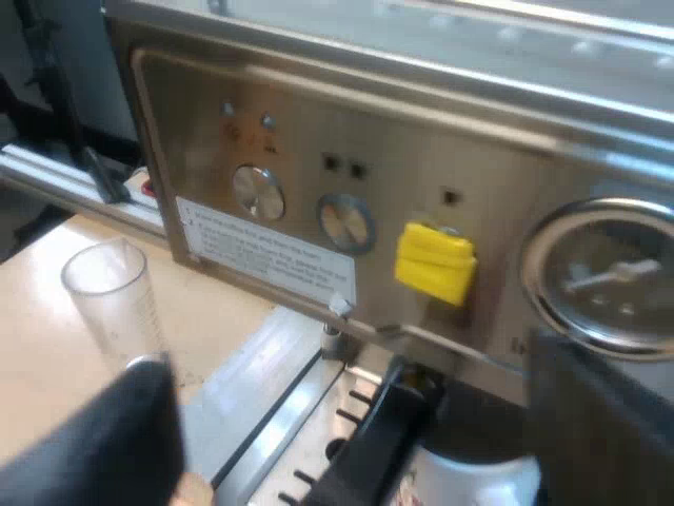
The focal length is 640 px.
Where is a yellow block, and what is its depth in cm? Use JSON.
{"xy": [434, 261], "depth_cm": 17.0}
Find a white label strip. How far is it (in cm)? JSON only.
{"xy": [263, 253], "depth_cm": 21.3}
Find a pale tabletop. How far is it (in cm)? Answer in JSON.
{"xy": [42, 348], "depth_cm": 51.3}
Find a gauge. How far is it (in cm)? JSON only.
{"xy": [606, 274], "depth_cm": 15.5}
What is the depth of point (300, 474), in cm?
36.1
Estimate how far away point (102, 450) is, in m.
0.09
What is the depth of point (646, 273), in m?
0.15
